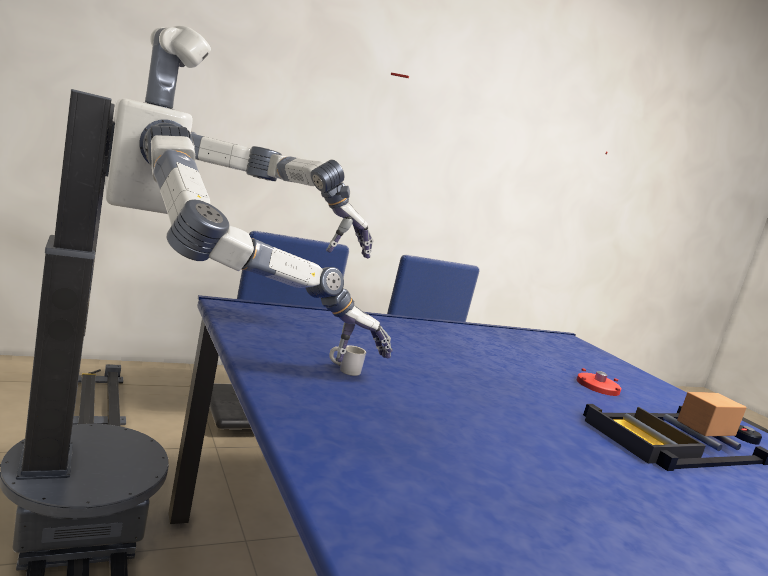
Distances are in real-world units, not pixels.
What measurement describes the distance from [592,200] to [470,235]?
1047 millimetres

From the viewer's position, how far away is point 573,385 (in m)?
1.83

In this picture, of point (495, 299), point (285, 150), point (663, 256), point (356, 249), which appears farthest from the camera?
point (663, 256)

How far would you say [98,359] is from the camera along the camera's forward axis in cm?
300.6

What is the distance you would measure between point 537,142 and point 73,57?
8.882 ft

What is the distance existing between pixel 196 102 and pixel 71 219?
1577 millimetres

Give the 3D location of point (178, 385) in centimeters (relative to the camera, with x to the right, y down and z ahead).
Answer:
(-105.2, 49.9, 292.9)

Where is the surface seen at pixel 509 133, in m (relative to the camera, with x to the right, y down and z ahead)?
(0.808, -0.994, 3.681)

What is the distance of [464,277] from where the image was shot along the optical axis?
2742 mm

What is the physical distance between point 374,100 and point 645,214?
7.987 feet

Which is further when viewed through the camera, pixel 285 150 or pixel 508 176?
pixel 508 176

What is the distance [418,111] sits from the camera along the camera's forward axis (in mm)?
3370

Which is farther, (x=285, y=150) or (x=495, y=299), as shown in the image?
(x=495, y=299)

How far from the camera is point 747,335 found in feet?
16.77

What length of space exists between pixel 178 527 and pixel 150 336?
1408 mm

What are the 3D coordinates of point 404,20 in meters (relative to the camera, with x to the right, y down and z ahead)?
(0.114, -1.486, 3.178)

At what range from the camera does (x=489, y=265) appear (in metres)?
3.92

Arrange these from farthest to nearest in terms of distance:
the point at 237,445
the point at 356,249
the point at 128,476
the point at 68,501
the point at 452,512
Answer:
the point at 356,249 → the point at 237,445 → the point at 128,476 → the point at 68,501 → the point at 452,512

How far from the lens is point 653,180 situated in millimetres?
4347

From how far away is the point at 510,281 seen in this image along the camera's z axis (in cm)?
403.7

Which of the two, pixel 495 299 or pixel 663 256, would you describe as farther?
pixel 663 256

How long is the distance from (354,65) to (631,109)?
212.7 cm

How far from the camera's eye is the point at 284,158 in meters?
1.69
